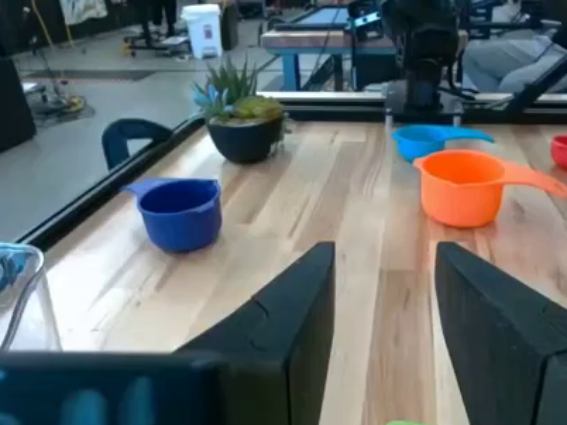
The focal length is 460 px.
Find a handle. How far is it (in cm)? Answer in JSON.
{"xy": [521, 174], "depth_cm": 43.5}
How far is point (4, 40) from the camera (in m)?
3.680
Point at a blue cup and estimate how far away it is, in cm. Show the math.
Position in the image: (172, 229)
Edges: (141, 215), (220, 215)
Span in the image = 220 - 141 = 79 px
Real span: about 6.9 cm
Depth = focal length * real span / span in the image = 460 * 6.9 / 79 = 40.2 cm
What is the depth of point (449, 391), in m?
0.282
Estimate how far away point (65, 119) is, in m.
3.644
